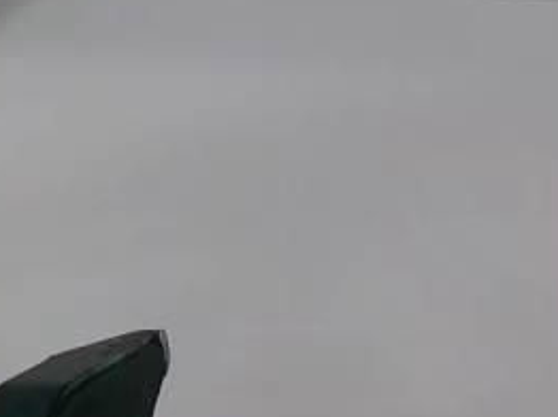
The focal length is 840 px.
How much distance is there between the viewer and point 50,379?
0.079 meters

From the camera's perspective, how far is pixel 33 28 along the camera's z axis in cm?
23.4

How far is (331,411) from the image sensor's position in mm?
143

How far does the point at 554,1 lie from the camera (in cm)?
28.5
